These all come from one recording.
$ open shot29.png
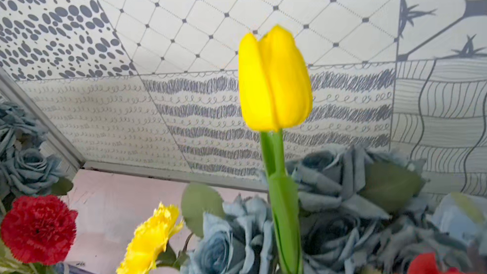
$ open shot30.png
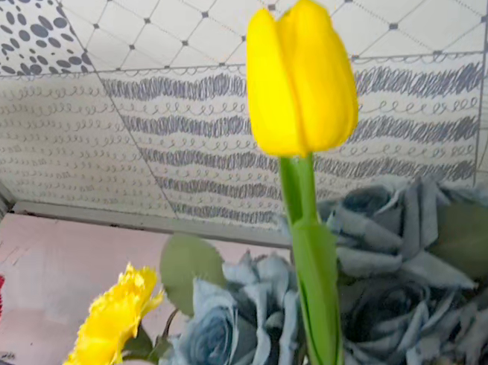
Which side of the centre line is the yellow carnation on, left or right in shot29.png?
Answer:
left
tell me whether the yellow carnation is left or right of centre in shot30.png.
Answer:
left
